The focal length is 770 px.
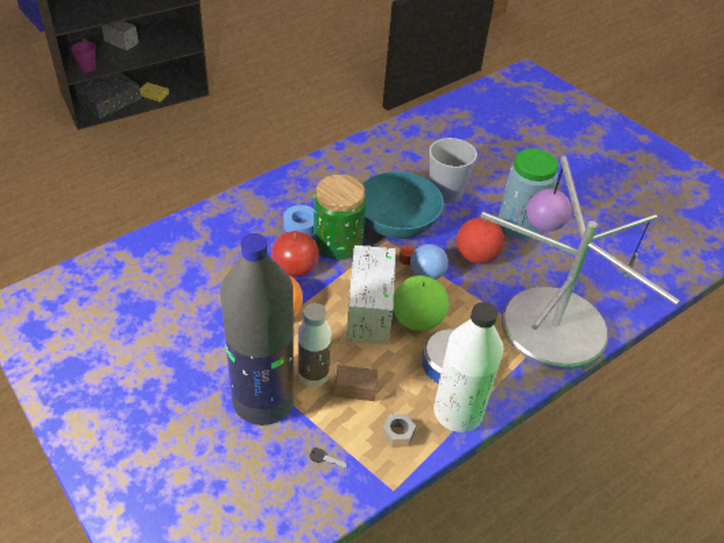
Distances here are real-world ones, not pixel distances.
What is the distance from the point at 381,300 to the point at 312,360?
137 millimetres

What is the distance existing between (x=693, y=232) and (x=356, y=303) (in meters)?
0.635

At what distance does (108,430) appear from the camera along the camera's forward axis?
1.034 meters

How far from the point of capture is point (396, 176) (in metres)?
1.362

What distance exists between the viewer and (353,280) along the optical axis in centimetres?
114.2

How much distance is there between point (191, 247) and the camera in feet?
4.205

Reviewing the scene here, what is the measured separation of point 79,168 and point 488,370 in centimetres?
208.6

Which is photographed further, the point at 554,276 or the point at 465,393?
the point at 554,276

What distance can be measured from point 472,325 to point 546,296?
322 millimetres

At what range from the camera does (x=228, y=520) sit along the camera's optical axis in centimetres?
96.2

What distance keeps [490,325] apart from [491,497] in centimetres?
108.7

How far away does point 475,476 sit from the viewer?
193.6cm

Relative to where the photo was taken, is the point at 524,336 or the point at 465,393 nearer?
the point at 465,393

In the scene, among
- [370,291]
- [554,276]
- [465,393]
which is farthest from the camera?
[554,276]

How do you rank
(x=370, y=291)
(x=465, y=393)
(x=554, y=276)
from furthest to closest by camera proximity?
(x=554, y=276) → (x=370, y=291) → (x=465, y=393)

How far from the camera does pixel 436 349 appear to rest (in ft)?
3.683

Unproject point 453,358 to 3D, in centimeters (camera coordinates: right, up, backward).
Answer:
(11.2, -10.7, -97.9)

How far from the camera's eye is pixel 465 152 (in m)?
1.376

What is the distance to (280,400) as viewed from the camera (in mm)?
1029

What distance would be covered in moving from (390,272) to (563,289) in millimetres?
243

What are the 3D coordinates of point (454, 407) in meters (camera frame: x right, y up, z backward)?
(0.120, -0.178, -1.036)

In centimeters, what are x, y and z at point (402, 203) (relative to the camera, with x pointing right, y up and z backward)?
(7.1, 11.9, -137.3)
